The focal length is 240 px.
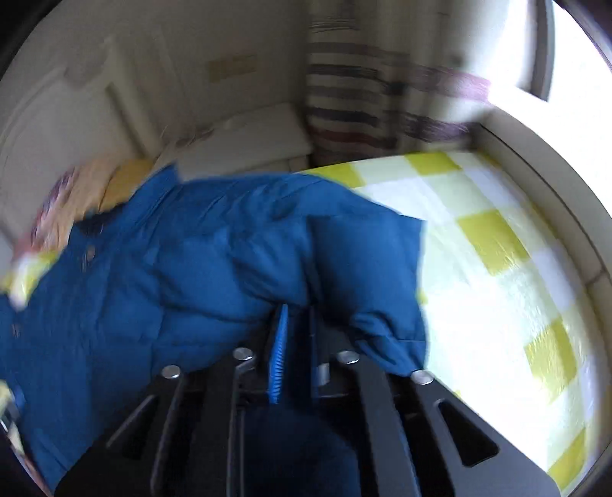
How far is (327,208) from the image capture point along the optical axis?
14.9 cm

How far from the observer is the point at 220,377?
2.58 inches

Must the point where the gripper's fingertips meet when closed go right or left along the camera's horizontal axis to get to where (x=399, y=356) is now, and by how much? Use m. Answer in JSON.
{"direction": "right", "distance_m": 0.040}

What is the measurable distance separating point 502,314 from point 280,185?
19.1 centimetres

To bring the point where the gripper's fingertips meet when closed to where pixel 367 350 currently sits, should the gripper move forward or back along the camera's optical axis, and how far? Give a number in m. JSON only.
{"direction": "back", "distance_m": 0.035}

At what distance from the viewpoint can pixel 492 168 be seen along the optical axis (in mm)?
202

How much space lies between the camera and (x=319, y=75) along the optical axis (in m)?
0.464

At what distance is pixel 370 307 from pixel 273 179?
12.7cm

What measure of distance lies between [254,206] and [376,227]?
3.28 inches

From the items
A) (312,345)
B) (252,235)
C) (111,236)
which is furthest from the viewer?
(111,236)

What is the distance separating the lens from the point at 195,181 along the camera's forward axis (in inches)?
8.06

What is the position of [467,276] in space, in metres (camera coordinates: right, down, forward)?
(0.117, 0.015, 0.142)

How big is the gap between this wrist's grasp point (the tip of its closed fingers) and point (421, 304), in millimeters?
74

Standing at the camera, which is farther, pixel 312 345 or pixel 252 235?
pixel 252 235

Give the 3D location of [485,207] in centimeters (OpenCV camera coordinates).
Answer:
(16.9, -4.6, 17.3)

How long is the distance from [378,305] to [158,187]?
221 mm

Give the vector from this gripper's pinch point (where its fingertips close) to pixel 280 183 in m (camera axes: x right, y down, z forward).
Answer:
(-0.021, -0.091, 0.043)

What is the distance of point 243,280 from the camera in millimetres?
125

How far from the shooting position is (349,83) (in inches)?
17.73

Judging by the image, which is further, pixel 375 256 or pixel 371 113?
pixel 371 113

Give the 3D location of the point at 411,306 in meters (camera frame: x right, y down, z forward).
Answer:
(0.049, 0.024, 0.102)

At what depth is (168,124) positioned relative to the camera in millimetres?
688

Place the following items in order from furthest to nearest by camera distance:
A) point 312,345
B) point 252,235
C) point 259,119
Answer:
1. point 259,119
2. point 252,235
3. point 312,345

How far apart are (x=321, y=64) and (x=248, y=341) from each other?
2.043ft

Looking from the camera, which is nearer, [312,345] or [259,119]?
[312,345]

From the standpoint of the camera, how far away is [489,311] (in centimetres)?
12.5

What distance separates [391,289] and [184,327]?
11.0 cm
